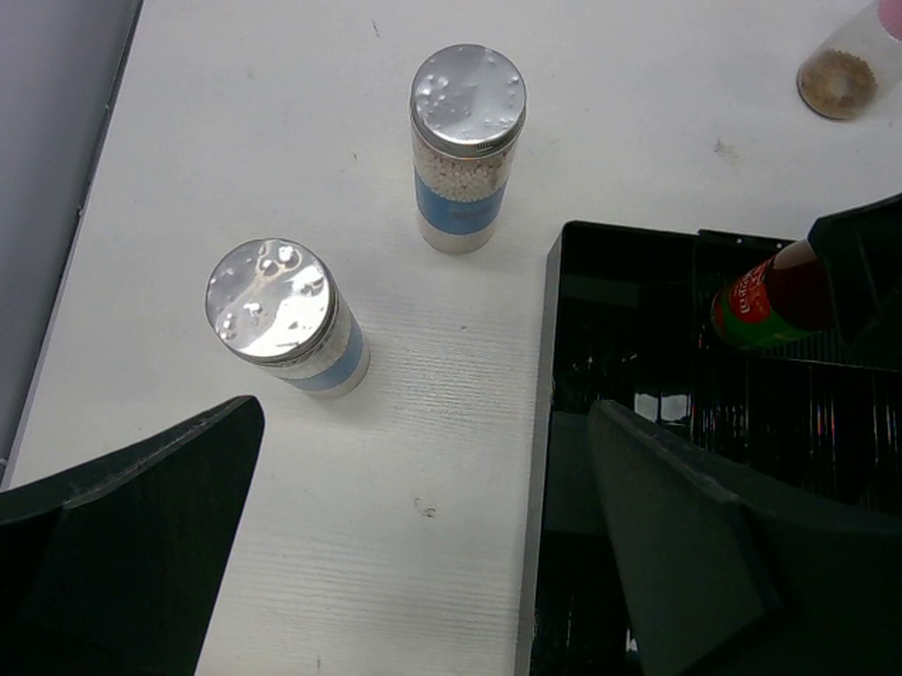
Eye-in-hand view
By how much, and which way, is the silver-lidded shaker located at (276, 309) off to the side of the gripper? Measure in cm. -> left: 7 centimetres
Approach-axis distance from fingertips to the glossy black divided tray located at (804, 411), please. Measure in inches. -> about 5 inches
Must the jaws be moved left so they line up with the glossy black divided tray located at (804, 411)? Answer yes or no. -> no
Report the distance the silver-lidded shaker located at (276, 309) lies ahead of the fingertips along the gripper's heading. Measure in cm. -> about 9 centimetres
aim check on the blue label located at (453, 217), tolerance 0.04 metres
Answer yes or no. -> no
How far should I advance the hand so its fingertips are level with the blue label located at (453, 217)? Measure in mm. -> about 198 millimetres
